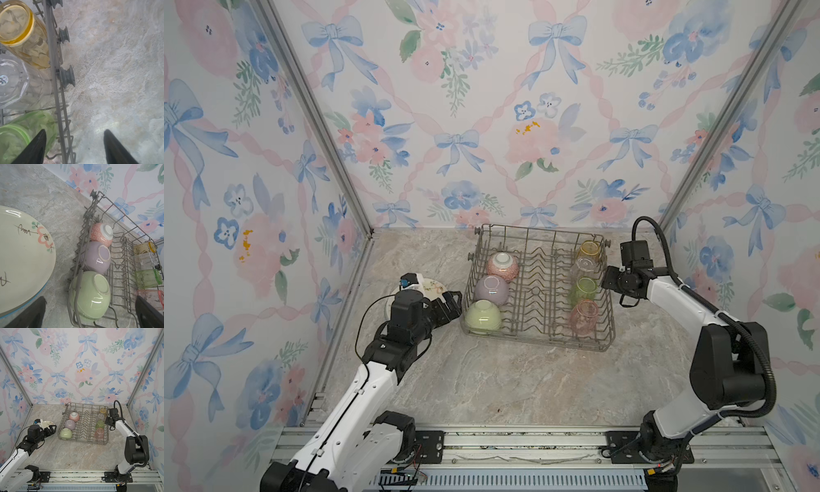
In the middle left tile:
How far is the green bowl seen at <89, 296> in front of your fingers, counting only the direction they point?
Approx. 7.3 centimetres
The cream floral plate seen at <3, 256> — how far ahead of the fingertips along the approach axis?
Approx. 9.8 centimetres
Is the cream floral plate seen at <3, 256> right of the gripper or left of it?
Left
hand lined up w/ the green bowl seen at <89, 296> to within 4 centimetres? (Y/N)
N
